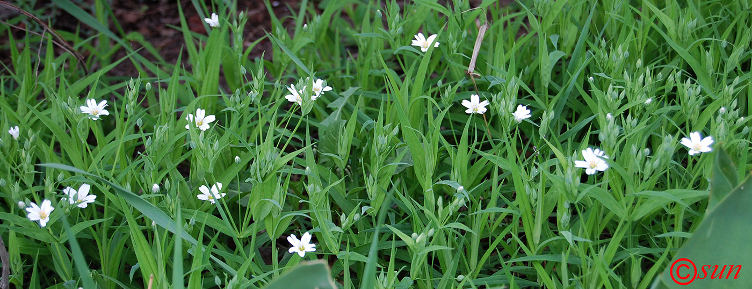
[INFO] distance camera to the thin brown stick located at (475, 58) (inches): 25.3
